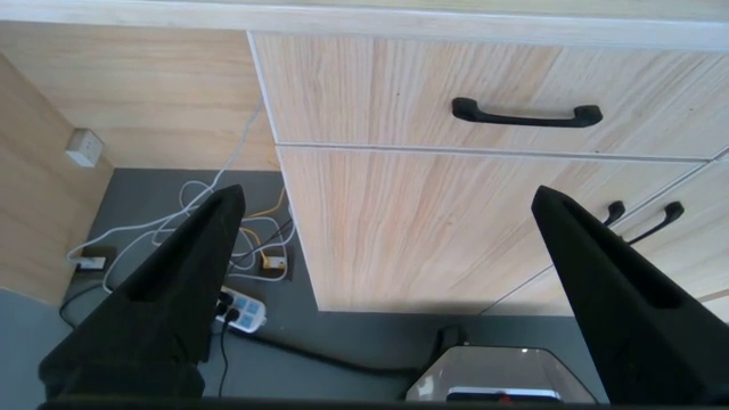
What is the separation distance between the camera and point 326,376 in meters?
1.04

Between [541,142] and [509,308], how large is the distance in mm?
745

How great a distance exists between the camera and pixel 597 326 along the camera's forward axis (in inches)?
3.79

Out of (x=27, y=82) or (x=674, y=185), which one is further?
(x=27, y=82)

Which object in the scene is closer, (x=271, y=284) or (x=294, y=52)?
(x=294, y=52)

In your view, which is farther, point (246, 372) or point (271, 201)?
point (271, 201)

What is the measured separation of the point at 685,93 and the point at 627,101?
46 millimetres

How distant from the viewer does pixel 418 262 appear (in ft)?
2.39

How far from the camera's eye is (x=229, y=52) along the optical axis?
88.8 centimetres

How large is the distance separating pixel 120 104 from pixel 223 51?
14.97 inches

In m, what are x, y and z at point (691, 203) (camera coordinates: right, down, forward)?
(0.449, -0.009, 0.509)

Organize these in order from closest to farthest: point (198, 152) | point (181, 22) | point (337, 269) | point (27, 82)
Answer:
point (181, 22)
point (337, 269)
point (27, 82)
point (198, 152)

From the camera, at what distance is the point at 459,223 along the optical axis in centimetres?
57.9

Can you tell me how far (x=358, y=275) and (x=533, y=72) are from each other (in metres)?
0.56

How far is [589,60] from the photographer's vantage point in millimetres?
304

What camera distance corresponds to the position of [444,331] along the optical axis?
1.06 meters

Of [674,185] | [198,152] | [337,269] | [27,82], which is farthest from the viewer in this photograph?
[198,152]

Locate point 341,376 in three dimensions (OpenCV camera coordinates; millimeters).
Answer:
(-59, 463, 1047)

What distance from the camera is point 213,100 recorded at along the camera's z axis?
101.8 centimetres

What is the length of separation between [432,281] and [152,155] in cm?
98.7

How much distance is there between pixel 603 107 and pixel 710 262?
59.4 centimetres

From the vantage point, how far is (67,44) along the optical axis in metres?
0.87

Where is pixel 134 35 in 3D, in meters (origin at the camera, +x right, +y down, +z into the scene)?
(-0.516, -0.396, 0.853)
